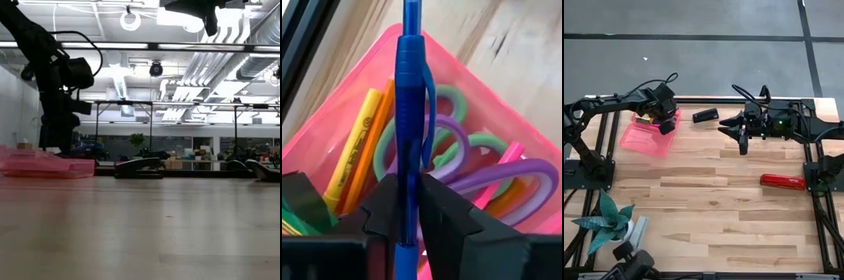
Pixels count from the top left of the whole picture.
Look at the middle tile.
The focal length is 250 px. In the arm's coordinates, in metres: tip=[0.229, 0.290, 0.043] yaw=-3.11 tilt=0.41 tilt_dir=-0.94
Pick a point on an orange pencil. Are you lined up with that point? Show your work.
Orange pencil: pixel (370, 148)
Where the gripper would land: (411, 186)
Error right in the picture ≈ -0.030 m
Error up in the picture ≈ 0.016 m
Picture right, in the arm's axes = (cos(yaw), sin(yaw)) = (cos(-3.11), sin(-3.11)) = (-1.000, -0.032)
Picture up, in the arm's axes = (-sin(yaw), cos(yaw)) = (0.032, -1.000)
Move = error right × picture right + error up × picture up = -0.030 × (-1.000, -0.032) + 0.016 × (0.032, -1.000) = (0.031, -0.015) m
Target = tip + move = (0.229, 0.290) + (0.031, -0.015) = (0.260, 0.275) m
Distance to move = √(0.031² + (-0.015)²) = 0.034 m
Lined up (within 0.02 m)? 0.034 ≥ 0.02, so no
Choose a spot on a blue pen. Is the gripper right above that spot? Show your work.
Blue pen: pixel (410, 93)
Where the gripper would land: (411, 186)
Error right in the picture ≈ 0.003 m
Error up in the picture ≈ 0.037 m
Picture right, in the arm's axes = (cos(yaw), sin(yaw)) = (cos(-3.11), sin(-3.11)) = (-1.000, -0.032)
Picture up, in the arm's axes = (-sin(yaw), cos(yaw)) = (0.032, -1.000)
Move = error right × picture right + error up × picture up = 0.003 × (-1.000, -0.032) + 0.037 × (0.032, -1.000) = (-0.002, -0.037) m
Target = tip + move = (0.229, 0.290) + (-0.002, -0.037) = (0.227, 0.253) m
Distance to move = √((-0.002)² + (-0.037)²) = 0.037 m
Lined up (within 0.02 m)? 0.037 ≥ 0.02, so no
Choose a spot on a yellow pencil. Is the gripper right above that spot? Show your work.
Yellow pencil: pixel (354, 144)
Where the gripper would land: (411, 186)
Error right in the picture ≈ -0.038 m
Error up in the picture ≈ 0.018 m
Picture right, in the arm's axes = (cos(yaw), sin(yaw)) = (cos(-3.11), sin(-3.11)) = (-1.000, -0.032)
Picture up, in the arm's axes = (-sin(yaw), cos(yaw)) = (0.032, -1.000)
Move = error right × picture right + error up × picture up = -0.038 × (-1.000, -0.032) + 0.018 × (0.032, -1.000) = (0.039, -0.017) m
Target = tip + move = (0.229, 0.290) + (0.039, -0.017) = (0.268, 0.273) m
Distance to move = √(0.039² + (-0.017)²) = 0.043 m
Lined up (within 0.02 m)? 0.043 ≥ 0.02, so no
